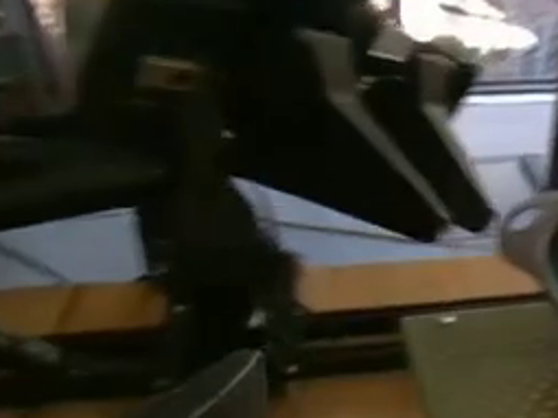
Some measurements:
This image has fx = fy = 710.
Q: Answer this for the image: the spot at pixel (401,117) closer to the camera than the spot at pixel (248,401)? Write 1 for yes and 0 for no.
A: 0
Q: How much farther from the viewer is the spot at pixel (508,134) than the spot at pixel (99,342)? Round it. Tell me briefly.
A: Something like 2.51 m.
Q: In this picture, how far from the camera is the spot at pixel (64,357)? Round it. Tell me briefly.
A: Approximately 0.65 m.
Q: Tell me how far into the scene the spot at pixel (265,156) sits, measured from the camera. Round it. Tell me briefly.
A: About 0.26 m from the camera.
Q: Has the spot at pixel (208,362) got more than 1.5 m of space between it and the camera? Write 1 for yes and 0 for no.
A: 0
Q: How far is it from the spot at pixel (64,357) over to the spot at pixel (401,117)? Round it. Answer in a sentence.
A: It's about 0.47 m.
